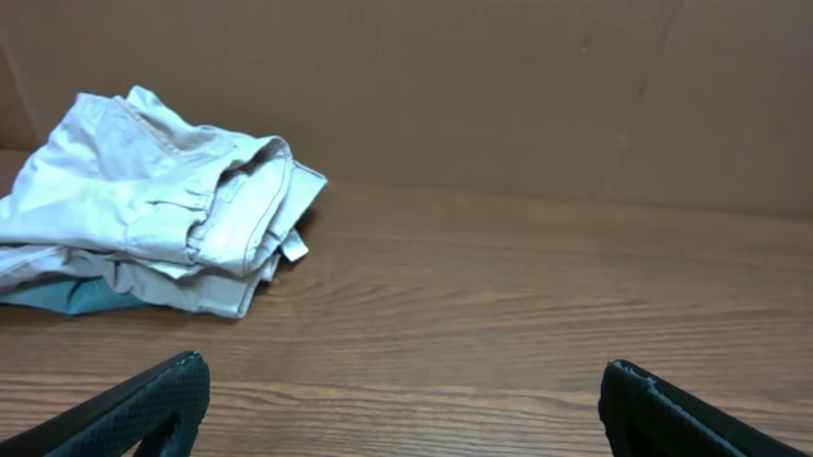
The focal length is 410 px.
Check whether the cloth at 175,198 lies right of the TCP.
no
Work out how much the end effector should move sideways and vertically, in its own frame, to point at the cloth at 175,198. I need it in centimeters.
left: 19.3 cm / down: 5.5 cm
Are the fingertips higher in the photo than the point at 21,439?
yes
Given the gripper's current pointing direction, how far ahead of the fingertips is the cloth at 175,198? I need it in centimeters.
24.8 cm
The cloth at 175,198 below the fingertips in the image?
no
